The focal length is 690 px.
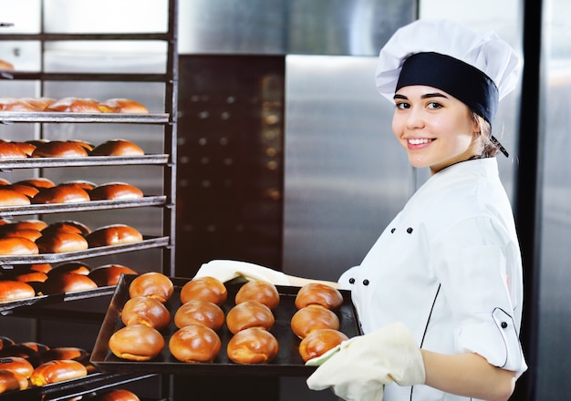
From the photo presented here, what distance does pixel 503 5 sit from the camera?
11.7 ft

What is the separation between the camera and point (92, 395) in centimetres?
243

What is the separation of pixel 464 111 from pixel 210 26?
2345mm

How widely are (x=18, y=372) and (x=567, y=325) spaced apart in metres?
2.24

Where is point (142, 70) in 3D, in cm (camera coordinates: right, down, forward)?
(-78, -71, 379)

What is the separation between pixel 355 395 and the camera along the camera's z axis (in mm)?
1426

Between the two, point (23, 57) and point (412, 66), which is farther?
point (23, 57)

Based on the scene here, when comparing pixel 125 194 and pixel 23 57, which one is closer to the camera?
pixel 125 194

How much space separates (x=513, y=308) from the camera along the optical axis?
157 cm

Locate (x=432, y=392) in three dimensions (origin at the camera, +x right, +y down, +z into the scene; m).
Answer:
(0.36, 0.47, 1.68)

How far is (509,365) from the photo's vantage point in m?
1.42

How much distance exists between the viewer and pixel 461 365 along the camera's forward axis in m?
1.41

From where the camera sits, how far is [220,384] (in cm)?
387

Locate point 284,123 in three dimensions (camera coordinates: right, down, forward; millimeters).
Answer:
(-7, -420, 3777)

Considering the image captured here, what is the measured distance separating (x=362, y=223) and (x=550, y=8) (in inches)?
55.4

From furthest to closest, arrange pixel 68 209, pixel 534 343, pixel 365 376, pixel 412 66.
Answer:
pixel 534 343 > pixel 68 209 > pixel 412 66 > pixel 365 376

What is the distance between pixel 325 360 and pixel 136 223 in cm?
256

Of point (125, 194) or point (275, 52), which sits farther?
point (275, 52)

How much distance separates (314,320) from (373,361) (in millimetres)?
386

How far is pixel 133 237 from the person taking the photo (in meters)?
2.65

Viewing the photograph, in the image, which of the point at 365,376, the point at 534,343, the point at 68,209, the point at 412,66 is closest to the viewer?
the point at 365,376

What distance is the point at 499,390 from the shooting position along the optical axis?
1.45m

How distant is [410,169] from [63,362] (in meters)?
2.12
